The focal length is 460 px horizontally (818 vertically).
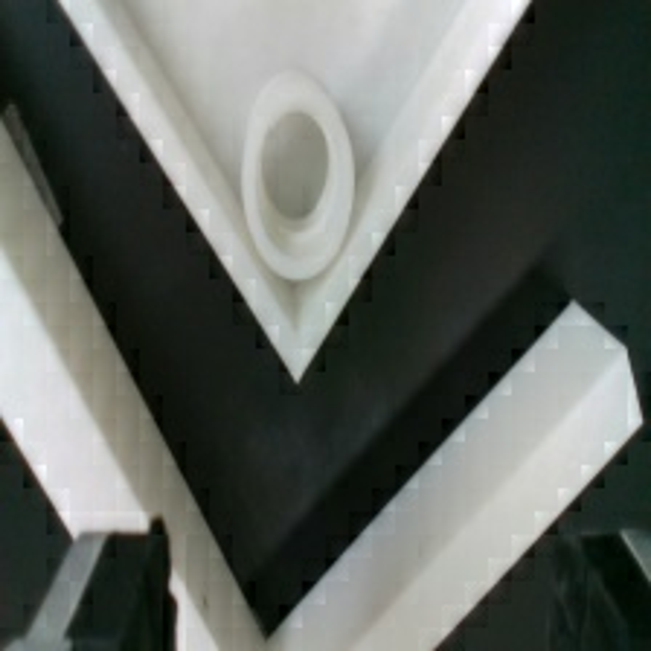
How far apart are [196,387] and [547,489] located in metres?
0.13

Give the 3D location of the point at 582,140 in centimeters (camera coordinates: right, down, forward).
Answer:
(9.6, -3.8, 17.5)

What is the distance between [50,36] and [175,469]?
9.1cm

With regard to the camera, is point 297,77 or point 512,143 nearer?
point 297,77

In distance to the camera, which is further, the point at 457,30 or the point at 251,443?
the point at 251,443

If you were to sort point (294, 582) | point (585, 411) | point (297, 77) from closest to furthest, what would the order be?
point (297, 77) < point (585, 411) < point (294, 582)

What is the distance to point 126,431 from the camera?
15.3 centimetres

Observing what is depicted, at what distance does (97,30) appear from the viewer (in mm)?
120

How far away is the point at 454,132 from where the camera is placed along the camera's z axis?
0.17 m

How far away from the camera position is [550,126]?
172 millimetres

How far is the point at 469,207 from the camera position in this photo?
0.569 feet

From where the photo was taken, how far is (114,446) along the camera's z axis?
5.73 inches

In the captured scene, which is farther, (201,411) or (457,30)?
(201,411)

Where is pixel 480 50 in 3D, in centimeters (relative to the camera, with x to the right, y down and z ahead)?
(4.4, -4.4, 13.3)

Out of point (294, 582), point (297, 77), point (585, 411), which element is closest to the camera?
point (297, 77)

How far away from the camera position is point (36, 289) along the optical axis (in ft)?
0.45

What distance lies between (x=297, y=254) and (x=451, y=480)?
0.08 m

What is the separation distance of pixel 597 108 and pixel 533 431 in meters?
0.07

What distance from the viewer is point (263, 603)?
19.2 cm

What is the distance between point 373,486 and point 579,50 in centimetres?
12.1

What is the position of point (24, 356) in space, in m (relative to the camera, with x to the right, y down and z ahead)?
(-0.089, 0.006, 0.133)

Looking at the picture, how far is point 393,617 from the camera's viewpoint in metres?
0.17

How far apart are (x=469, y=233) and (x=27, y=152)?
0.15 m
